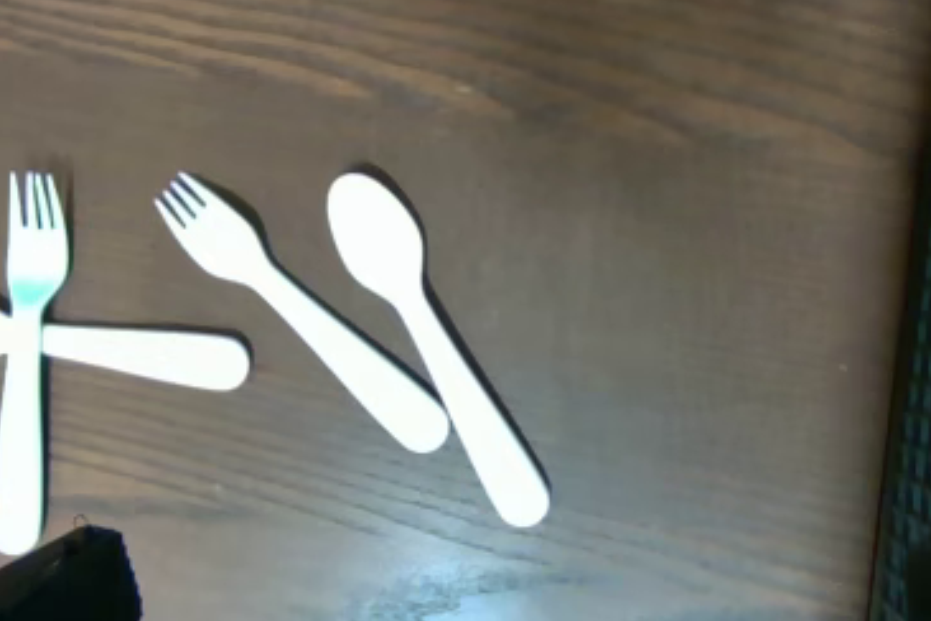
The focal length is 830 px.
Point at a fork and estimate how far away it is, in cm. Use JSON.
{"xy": [222, 240], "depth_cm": 34.8}
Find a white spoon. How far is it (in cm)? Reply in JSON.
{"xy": [375, 227], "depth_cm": 34.5}
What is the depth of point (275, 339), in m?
0.350
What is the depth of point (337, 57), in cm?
35.7
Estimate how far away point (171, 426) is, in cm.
35.1
